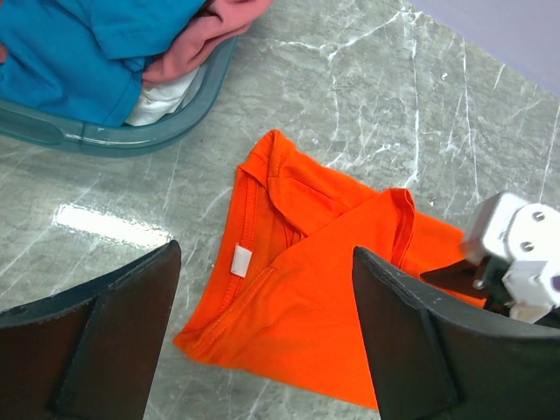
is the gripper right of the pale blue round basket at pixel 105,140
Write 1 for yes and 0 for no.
1

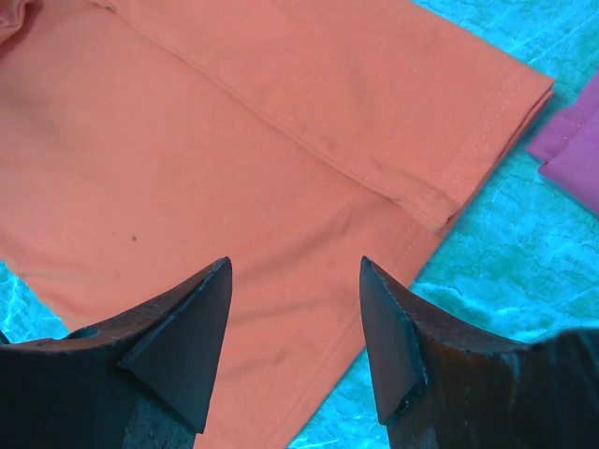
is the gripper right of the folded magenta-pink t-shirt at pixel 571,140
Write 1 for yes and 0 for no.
0

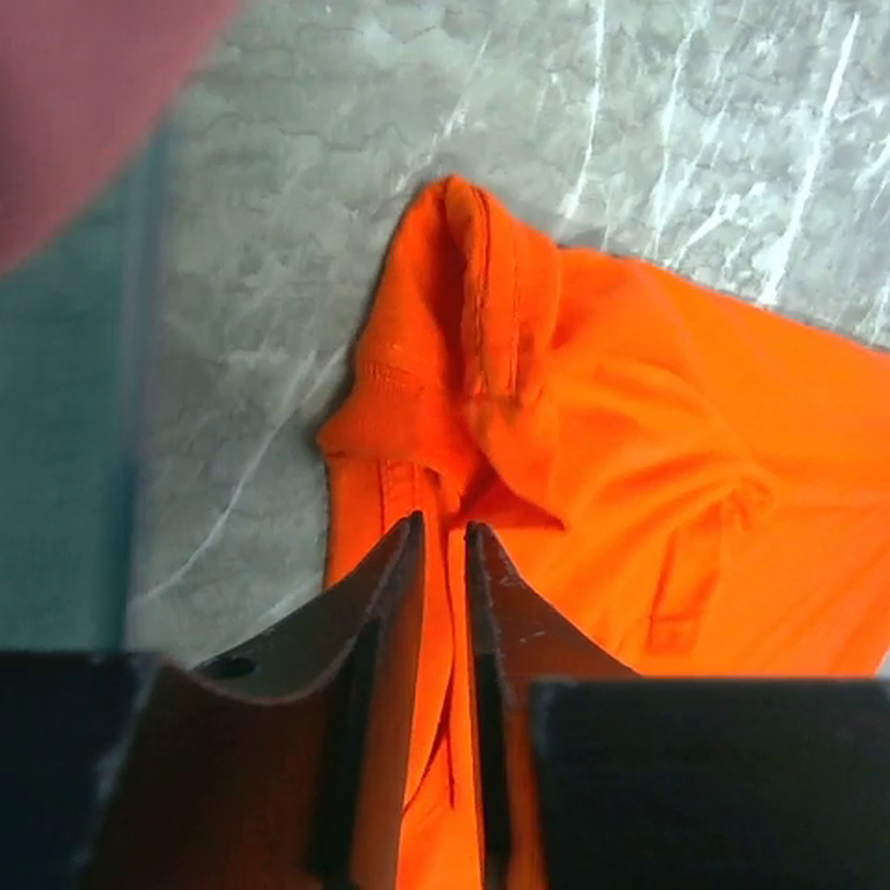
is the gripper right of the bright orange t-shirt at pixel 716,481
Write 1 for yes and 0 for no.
0

